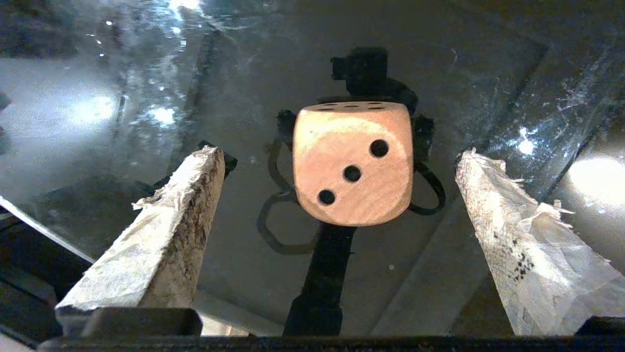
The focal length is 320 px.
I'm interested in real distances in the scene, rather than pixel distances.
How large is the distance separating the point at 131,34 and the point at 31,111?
94 mm

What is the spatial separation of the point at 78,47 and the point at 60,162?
8.1 centimetres

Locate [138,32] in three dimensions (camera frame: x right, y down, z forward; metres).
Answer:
(-0.098, -0.083, 0.177)

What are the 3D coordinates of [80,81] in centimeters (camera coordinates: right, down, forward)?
(-14.3, -5.9, 19.2)

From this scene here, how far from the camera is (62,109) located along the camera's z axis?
0.663 ft

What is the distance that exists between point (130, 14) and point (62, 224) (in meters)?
0.149

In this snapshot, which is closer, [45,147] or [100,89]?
[100,89]

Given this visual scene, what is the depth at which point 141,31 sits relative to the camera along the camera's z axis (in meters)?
0.176

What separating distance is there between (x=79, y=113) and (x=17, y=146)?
56 mm

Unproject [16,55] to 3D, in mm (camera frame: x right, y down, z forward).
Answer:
(-182, -75, 192)

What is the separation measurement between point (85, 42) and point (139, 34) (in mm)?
37

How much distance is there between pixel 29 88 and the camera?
198 mm

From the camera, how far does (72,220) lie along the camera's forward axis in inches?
8.54

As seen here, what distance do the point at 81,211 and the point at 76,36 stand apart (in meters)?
0.115

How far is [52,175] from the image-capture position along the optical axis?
0.217 m

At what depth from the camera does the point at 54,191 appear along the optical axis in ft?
0.720

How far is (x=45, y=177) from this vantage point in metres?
0.218

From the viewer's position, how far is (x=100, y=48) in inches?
7.23

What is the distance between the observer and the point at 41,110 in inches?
8.06
